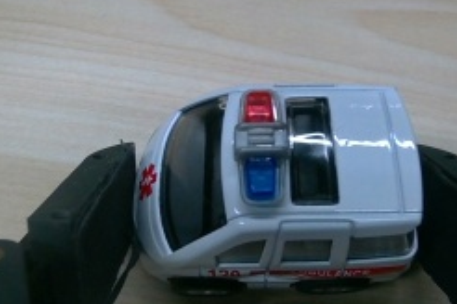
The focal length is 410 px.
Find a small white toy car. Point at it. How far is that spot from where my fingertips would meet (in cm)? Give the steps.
Where the fingertips would meet: at (265, 165), depth ~ 11.2 cm
Small white toy car: at (279, 188), depth ~ 6.9 cm
Ahead = object depth - fingertip depth = 6.9 - 11.2 = -4.3 cm
Right of the fingertips ~ -0.1 cm
Down from the fingertips ~ 0.1 cm
Total distance = sqrt(ahead**2 + right**2 + down**2) = sqrt((-4.3)**2 + (-0.1)**2 + 0.1**2) = 4.3 cm
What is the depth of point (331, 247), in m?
0.072
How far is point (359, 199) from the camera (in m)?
0.071
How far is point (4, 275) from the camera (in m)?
0.056
